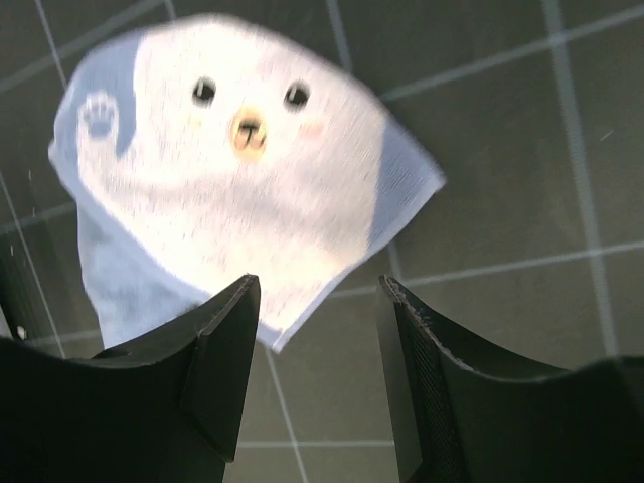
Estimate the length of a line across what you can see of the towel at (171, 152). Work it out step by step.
Physical size: about 23.5 cm
Opposite edges: (81, 62), (320, 301)
Apparent size = sqrt((320 - 81)^2 + (301 - 62)^2) = 338 px
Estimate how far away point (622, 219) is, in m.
0.195
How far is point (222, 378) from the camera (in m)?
0.097
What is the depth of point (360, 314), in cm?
25.1
